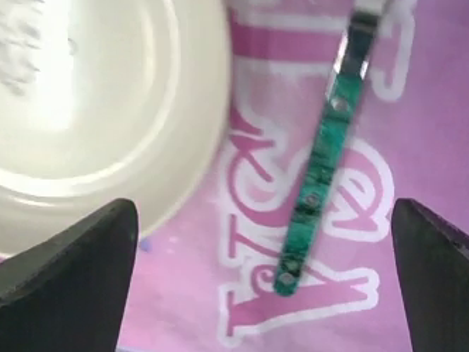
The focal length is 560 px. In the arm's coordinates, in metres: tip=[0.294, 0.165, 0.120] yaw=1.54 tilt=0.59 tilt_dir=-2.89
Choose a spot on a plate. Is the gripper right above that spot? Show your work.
Plate: pixel (27, 40)
Where the gripper would land: (303, 120)
Gap right in the image: about -0.122 m
Gap up in the image: about 0.029 m
Image right, in the arm's axes = (cos(yaw), sin(yaw)) = (cos(1.54), sin(1.54)) = (0.031, 1.000)
Image up, in the arm's axes = (-sin(yaw), cos(yaw)) = (-1.000, 0.031)
Move = gap right * image right + gap up * image up = -0.122 * (0.031, 1.000) + 0.029 * (-1.000, 0.031) = (-0.033, -0.121) m
Target = tip + move = (0.294, 0.165) + (-0.033, -0.121) = (0.261, 0.044) m
Distance to move = sqrt((-0.033)^2 + (-0.121)^2) = 0.125 m
Lined up (within 0.02 m)? 0.125 >= 0.02, so no
